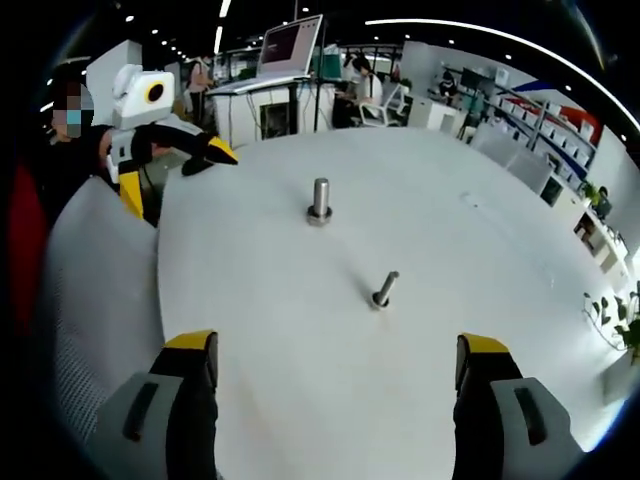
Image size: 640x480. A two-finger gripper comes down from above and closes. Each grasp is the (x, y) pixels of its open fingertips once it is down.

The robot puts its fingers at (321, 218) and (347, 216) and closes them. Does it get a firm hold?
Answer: No

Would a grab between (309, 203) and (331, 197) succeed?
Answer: Yes

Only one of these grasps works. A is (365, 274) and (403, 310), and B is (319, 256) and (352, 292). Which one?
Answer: A

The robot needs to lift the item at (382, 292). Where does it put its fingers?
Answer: [[368, 278], [403, 303]]

